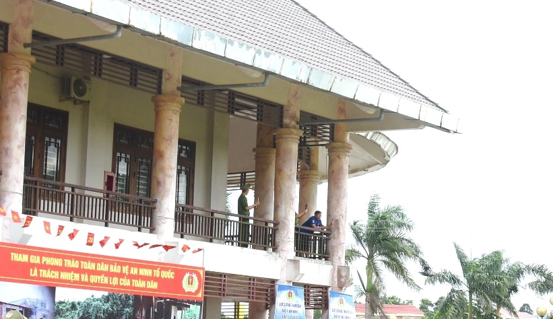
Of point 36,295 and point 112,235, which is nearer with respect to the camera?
point 36,295

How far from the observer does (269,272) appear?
88.9 feet

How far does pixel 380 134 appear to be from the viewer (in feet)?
112

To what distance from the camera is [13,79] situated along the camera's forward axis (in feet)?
74.5

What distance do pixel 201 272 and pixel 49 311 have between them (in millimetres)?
3714

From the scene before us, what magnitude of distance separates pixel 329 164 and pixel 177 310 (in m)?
9.36

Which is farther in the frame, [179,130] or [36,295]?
[179,130]

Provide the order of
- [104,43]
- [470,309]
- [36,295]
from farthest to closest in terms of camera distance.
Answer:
1. [470,309]
2. [104,43]
3. [36,295]

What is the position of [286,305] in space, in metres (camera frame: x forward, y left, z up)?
(26.83, -0.24, -3.45)

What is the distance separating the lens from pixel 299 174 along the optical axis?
35736 millimetres

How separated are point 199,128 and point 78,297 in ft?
33.5

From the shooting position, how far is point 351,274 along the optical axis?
29650 millimetres

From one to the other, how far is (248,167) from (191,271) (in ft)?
48.2

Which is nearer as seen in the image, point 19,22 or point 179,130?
point 19,22

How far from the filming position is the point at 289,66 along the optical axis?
24.2 metres

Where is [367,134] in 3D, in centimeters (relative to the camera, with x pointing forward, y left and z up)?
(3290, -262, 72)

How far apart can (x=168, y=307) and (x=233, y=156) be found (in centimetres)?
1412

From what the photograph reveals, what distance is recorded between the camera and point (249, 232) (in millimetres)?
28608

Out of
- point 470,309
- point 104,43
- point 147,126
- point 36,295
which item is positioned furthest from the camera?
point 470,309

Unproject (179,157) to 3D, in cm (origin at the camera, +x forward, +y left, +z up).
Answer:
(3029, 253, 5)

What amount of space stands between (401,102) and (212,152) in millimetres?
6054

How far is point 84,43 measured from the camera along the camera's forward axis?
77.2 feet

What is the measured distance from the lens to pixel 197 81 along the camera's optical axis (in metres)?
27.5
